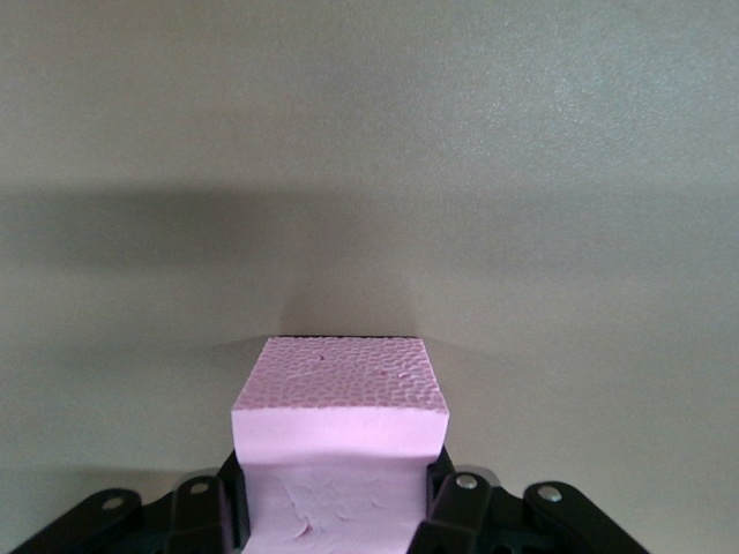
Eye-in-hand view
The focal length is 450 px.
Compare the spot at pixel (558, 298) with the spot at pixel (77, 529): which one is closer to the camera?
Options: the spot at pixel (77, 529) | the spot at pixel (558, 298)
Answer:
the spot at pixel (77, 529)
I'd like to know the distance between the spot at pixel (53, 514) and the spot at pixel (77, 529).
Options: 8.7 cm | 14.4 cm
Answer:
14.4 cm
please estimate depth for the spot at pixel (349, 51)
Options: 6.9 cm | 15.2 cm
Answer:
15.2 cm
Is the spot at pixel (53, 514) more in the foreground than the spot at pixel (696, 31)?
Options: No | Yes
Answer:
No
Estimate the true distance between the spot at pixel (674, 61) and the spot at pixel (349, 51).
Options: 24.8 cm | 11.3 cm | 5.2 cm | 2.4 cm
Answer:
11.3 cm
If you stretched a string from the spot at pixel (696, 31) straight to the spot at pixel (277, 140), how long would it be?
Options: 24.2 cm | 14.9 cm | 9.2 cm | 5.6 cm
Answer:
14.9 cm
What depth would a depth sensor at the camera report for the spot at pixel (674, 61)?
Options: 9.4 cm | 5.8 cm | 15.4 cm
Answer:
15.4 cm
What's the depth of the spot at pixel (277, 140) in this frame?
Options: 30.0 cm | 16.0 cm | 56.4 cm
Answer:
16.0 cm
